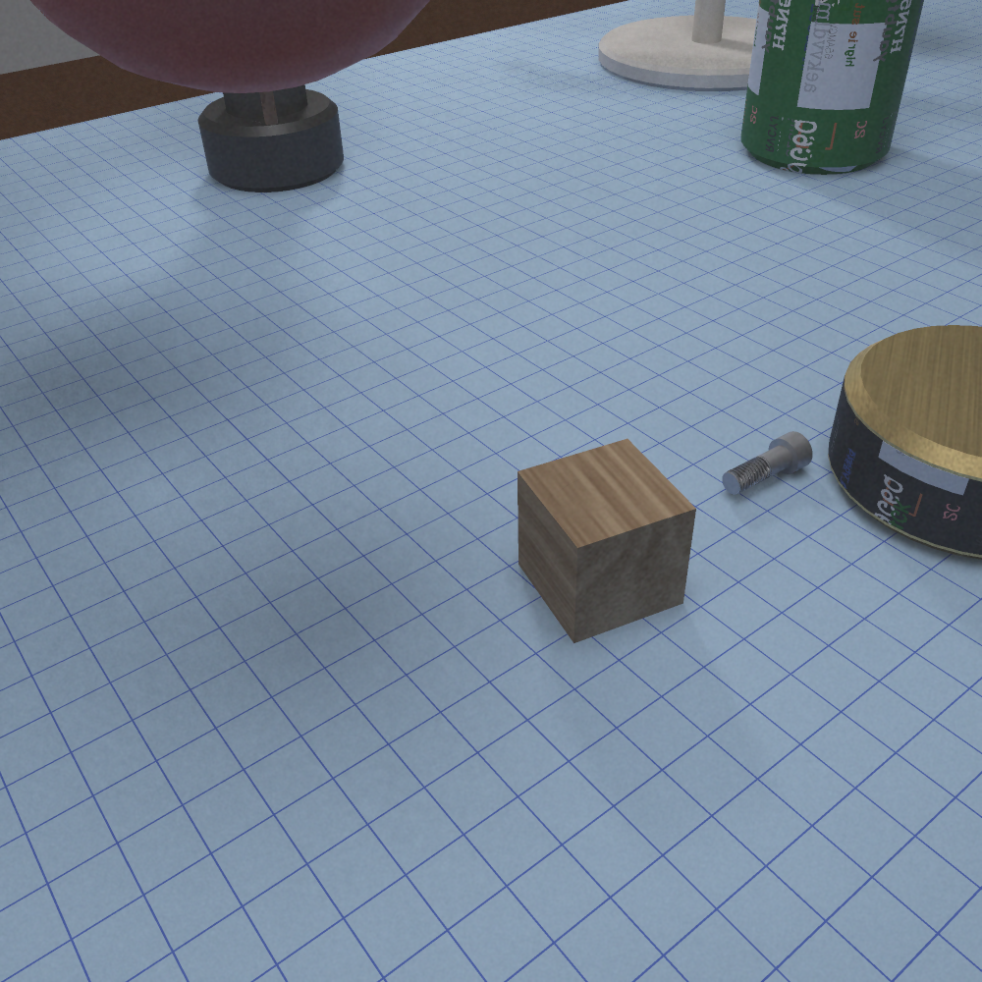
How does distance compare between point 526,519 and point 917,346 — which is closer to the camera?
point 526,519

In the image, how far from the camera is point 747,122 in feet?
1.735

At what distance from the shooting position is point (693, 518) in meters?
0.251

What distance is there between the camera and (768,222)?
471 mm

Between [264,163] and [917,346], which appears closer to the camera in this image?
[917,346]

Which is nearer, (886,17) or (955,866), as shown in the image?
(955,866)

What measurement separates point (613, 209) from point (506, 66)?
0.884 ft

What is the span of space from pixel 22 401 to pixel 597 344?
22.2 centimetres

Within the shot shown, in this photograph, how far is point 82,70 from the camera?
13.457 ft

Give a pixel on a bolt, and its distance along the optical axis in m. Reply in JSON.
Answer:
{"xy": [771, 463], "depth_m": 0.305}

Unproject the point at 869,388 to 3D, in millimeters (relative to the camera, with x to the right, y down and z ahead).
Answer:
(114, -31, 290)

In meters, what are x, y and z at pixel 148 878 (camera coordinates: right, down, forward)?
(-0.075, 0.085, 0.210)

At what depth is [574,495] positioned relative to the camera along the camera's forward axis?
0.255 meters

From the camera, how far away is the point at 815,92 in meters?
0.488

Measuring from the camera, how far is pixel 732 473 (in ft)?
0.985

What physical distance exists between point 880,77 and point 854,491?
0.292 metres

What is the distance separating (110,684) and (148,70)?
0.529 ft

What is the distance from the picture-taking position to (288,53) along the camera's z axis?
0.148 meters
